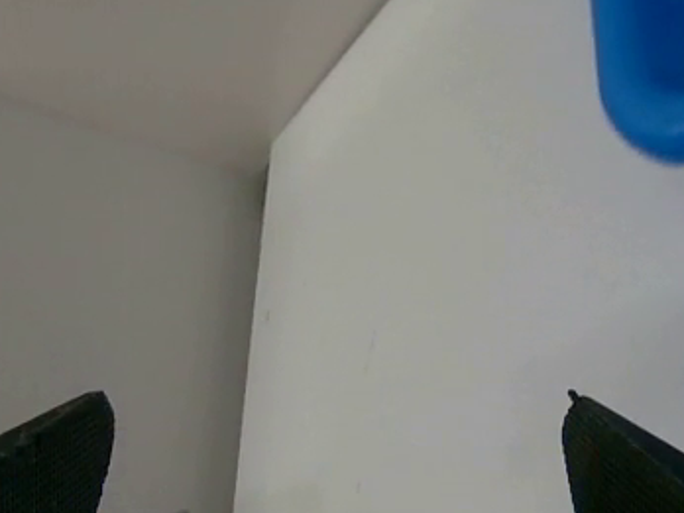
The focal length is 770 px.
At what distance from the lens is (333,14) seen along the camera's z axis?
0.907 metres

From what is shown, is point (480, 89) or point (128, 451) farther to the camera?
point (128, 451)

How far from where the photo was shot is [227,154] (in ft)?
3.814

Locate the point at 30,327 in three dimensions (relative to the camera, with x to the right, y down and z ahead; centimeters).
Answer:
(-37.8, 8.7, 94.2)

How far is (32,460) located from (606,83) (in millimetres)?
226

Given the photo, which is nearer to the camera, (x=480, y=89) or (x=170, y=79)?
(x=480, y=89)

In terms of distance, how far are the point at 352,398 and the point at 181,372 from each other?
1.273 feet

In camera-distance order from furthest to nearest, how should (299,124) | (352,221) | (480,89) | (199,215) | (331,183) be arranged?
1. (199,215)
2. (299,124)
3. (331,183)
4. (352,221)
5. (480,89)

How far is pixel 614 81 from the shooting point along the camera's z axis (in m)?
0.264

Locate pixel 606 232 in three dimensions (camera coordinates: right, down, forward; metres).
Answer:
(0.156, -0.014, 0.452)

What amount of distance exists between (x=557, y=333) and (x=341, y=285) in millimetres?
333

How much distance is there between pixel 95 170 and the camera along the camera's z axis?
3.506 feet

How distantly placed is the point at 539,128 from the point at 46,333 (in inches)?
26.41

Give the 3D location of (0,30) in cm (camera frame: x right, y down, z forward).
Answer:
(-40.9, -27.0, 95.6)

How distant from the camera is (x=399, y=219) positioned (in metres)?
0.694

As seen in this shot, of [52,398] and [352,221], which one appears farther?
[52,398]

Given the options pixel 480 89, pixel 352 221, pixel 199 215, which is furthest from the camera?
pixel 199 215

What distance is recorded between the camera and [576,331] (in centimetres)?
45.3

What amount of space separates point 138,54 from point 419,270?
0.534m

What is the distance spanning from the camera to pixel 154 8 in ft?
3.000

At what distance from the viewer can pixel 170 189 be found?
111.2 centimetres

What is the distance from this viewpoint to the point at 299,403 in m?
0.793

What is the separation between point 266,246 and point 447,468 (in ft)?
1.759
